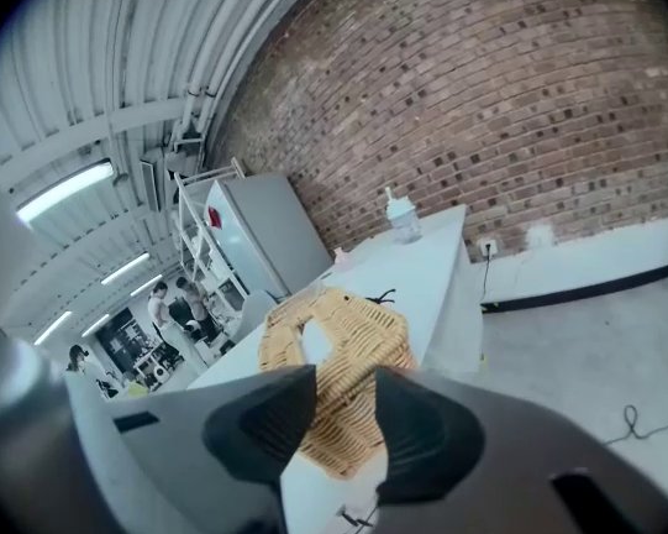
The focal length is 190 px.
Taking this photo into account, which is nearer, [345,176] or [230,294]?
[345,176]

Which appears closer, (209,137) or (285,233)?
(285,233)

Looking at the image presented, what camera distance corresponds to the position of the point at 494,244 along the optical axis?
0.817 meters

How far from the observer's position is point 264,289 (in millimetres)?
1275

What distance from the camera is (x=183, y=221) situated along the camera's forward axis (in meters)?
1.805

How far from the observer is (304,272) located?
1.305 meters

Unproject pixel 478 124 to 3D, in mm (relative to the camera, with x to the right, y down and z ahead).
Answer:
(665, -682, 606)

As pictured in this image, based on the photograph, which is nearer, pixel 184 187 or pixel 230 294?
pixel 184 187

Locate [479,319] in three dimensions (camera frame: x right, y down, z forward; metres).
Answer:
(0.793, 0.286, 0.827)

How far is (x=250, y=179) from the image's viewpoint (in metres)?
1.156

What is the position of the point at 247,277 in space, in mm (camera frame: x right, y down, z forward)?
(-661, 78, 1362)

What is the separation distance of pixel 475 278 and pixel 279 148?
5.650 feet

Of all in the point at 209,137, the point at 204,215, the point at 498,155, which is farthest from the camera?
the point at 209,137

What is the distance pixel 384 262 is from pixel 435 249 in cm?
16.9

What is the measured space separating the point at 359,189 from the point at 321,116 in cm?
55.8

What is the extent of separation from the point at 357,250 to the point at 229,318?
268.9cm

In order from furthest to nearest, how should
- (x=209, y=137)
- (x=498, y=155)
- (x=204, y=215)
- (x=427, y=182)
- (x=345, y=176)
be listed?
1. (x=209, y=137)
2. (x=204, y=215)
3. (x=345, y=176)
4. (x=427, y=182)
5. (x=498, y=155)

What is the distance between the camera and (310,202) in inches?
56.98

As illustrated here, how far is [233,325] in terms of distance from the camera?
229.4 cm

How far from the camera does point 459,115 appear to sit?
0.635 meters

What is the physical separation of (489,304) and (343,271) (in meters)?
0.985

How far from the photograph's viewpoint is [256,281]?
1.302 meters

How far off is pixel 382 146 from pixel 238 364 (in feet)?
3.932
